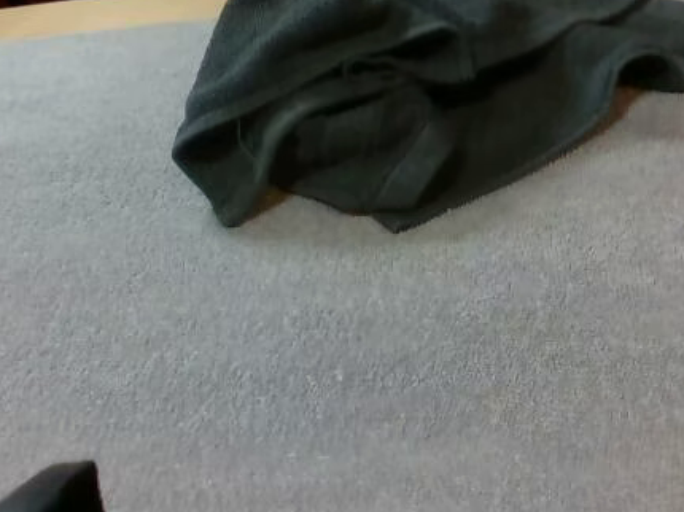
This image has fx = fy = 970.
range the surface at (458,382) to the surface at (244,333) = 11.2 cm.
the surface at (244,333) depth from viewpoint = 46.4 cm.
the surface at (385,356) distance from viewpoint = 43.1 cm.
